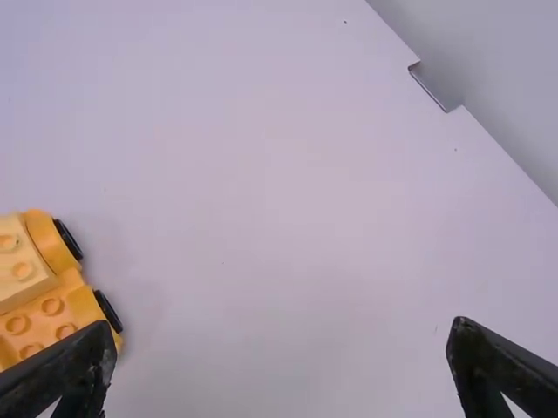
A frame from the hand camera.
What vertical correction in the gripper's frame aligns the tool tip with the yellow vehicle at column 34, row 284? 3 cm down.
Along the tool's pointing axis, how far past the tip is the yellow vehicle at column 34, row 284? 6 cm.
